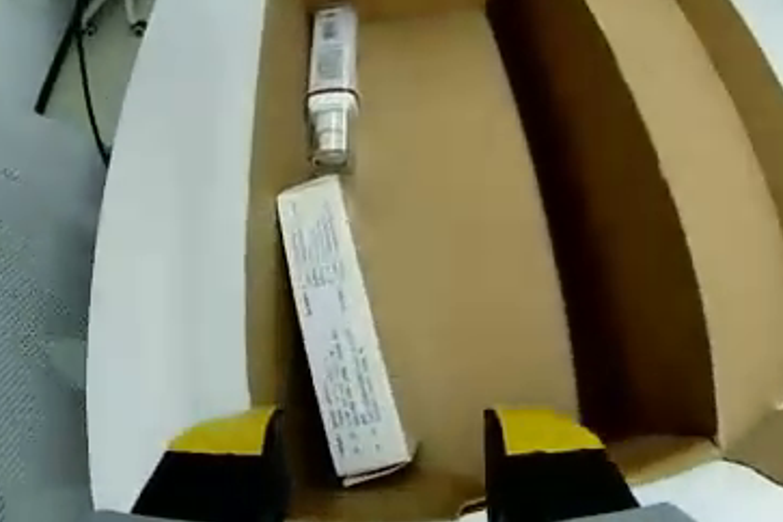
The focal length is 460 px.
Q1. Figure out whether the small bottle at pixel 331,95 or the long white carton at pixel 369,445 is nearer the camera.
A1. The long white carton

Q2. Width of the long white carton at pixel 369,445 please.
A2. 2.7 centimeters

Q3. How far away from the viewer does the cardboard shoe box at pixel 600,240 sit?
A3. 19.8 centimeters

